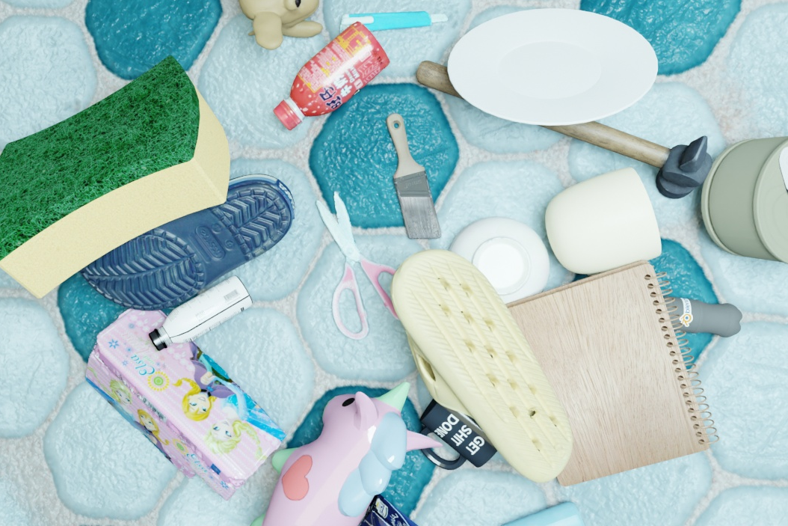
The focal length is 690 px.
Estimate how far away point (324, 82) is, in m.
0.738
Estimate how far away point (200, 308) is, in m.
0.745
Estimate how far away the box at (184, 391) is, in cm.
78.9
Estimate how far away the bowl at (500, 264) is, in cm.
74.0
